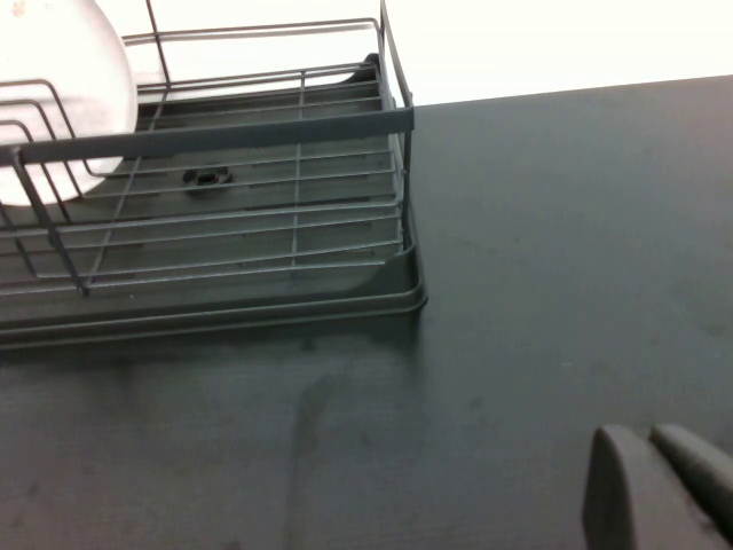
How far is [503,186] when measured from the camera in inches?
20.24

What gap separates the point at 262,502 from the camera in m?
0.330

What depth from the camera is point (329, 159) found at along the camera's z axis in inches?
21.57

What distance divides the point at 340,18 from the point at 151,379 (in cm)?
39.5

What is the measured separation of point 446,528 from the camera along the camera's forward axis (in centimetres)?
31.5

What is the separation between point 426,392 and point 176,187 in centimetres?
27.0

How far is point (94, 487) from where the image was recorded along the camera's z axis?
342 millimetres

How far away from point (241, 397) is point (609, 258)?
0.810 feet

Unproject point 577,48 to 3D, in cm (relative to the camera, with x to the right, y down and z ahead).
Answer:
(20.1, -22.6, 65.7)

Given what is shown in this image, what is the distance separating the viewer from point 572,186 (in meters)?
0.509

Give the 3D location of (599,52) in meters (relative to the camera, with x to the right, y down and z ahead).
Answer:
(0.222, -0.224, 0.660)

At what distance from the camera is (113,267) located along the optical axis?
45.9cm

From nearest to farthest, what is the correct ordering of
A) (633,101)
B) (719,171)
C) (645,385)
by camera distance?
(645,385), (719,171), (633,101)

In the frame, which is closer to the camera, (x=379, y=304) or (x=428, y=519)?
(x=428, y=519)

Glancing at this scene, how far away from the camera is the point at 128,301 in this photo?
1.418ft

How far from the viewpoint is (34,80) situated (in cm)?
47.0

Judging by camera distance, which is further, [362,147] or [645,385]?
[362,147]

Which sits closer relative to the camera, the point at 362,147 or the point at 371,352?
the point at 371,352

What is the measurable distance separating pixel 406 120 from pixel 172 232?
0.687ft

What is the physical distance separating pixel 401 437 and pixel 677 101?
0.415 meters

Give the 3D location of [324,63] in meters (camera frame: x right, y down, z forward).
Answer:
(-0.037, -0.213, 0.657)

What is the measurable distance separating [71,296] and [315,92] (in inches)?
11.99

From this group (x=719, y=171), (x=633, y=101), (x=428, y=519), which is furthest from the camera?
(x=633, y=101)
